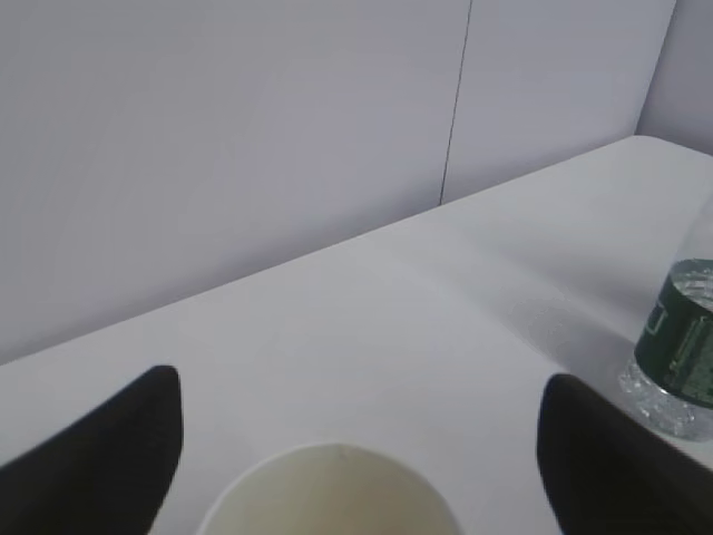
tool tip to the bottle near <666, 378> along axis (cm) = 14.1
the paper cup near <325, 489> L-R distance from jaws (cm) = left 1.1
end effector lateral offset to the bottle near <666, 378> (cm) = right 15.6
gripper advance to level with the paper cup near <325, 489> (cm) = 2.5
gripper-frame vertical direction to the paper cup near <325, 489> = down
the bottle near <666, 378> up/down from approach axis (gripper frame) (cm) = down 9.1
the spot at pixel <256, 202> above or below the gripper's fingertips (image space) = above
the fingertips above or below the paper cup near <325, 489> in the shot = above
